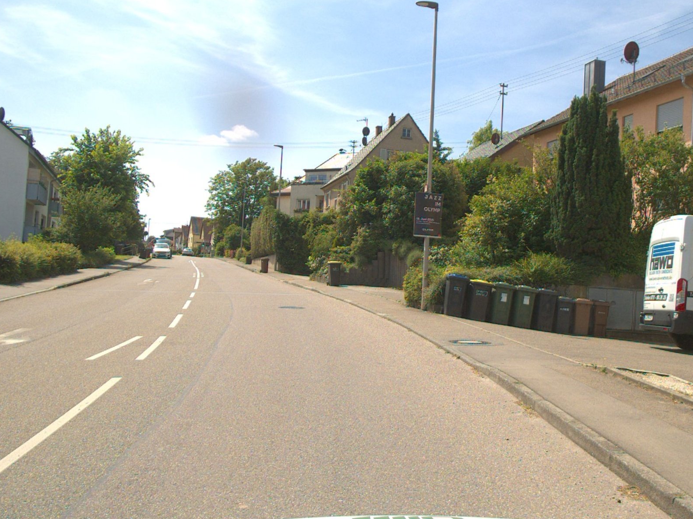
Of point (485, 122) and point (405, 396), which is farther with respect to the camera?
point (485, 122)

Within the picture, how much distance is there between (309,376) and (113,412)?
9.51 feet

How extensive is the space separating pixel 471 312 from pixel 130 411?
12.7m

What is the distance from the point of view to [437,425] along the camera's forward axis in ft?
21.9

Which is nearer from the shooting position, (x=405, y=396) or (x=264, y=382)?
(x=405, y=396)

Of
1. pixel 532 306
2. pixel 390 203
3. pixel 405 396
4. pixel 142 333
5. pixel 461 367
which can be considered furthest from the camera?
pixel 390 203

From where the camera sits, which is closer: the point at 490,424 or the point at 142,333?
the point at 490,424

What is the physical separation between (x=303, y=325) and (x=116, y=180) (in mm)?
38326

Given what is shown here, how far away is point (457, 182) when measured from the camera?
33347 millimetres

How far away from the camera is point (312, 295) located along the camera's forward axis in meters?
27.8

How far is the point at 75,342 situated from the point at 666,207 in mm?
17581

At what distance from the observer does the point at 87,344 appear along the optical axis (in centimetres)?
1269

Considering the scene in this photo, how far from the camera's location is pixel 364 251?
1328 inches

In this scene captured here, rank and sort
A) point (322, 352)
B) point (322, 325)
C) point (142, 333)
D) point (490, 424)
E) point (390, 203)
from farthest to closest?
1. point (390, 203)
2. point (322, 325)
3. point (142, 333)
4. point (322, 352)
5. point (490, 424)

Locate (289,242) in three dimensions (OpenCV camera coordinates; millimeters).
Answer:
(-3957, -1105, 49172)

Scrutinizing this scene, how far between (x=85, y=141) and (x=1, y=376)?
4581 cm

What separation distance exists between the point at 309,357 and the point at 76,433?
16.8ft

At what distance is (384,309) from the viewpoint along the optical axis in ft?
67.1

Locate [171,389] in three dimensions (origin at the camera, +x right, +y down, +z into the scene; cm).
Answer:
(-208, 148, 846)

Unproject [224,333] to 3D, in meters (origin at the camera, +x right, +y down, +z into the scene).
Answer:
(-2.50, 1.46, 14.50)

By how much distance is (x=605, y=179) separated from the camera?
61.7 feet

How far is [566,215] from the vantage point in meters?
19.4

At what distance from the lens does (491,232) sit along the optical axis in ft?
68.0
